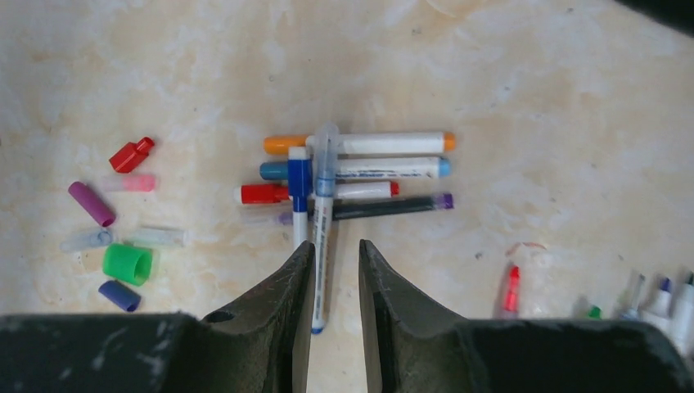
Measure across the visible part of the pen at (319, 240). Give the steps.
Real size: about 13.8 cm
Endpoints: (313, 333), (328, 122)
Apparent size = sqrt((328 - 313)^2 + (333 - 122)^2) = 212 px
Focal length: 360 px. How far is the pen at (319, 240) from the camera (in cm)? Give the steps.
Depth = focal length * real size / apparent size = 360 * 13.8 / 212 = 23.4 cm
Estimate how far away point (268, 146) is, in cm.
23.6
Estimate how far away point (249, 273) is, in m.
0.251
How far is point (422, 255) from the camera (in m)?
0.223
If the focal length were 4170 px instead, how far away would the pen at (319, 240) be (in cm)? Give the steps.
Depth = focal length * real size / apparent size = 4170 * 13.8 / 212 = 271.4 cm
